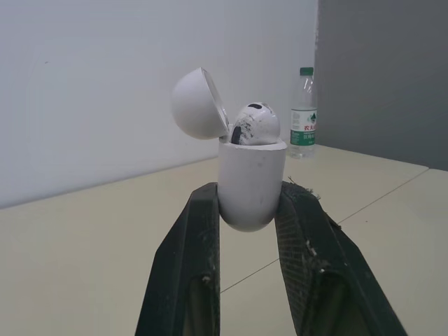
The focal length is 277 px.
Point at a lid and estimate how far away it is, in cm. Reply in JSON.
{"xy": [197, 104], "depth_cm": 7.7}
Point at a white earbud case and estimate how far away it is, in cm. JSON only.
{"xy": [252, 182], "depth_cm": 8.1}
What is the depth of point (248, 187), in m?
0.08
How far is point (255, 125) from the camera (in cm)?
8.1
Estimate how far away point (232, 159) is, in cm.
8.1
